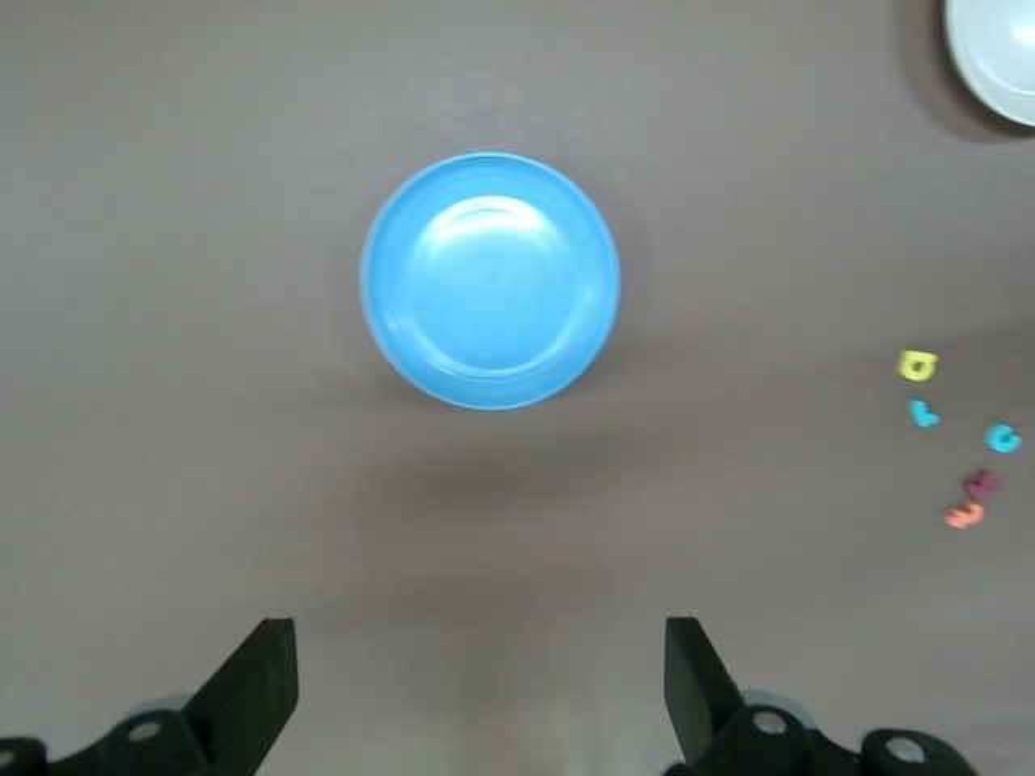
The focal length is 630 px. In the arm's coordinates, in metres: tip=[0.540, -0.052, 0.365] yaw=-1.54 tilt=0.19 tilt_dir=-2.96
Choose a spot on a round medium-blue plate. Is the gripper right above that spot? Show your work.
Round medium-blue plate: at (490, 282)
Going straight down, the gripper lands at: (496, 350)
Gap right in the picture ≈ -0.002 m
Gap up in the picture ≈ 0.055 m
Picture right, in the arm's axes = (cos(yaw), sin(yaw)) = (cos(-1.54), sin(-1.54)) = (0.031, -1.000)
Picture up, in the arm's axes = (-sin(yaw), cos(yaw)) = (1.000, 0.031)
Move = gap right · picture right + gap up · picture up = -0.002 · (0.031, -1.000) + 0.055 · (1.000, 0.031) = (0.055, 0.004) m
Target = tip + move = (0.540, -0.052) + (0.055, 0.004) = (0.595, -0.048) m
Length of the move = √(0.055² + 0.004²) = 0.055 m
Lined up (within 0.02 m)? 0.055 ≥ 0.02, so no
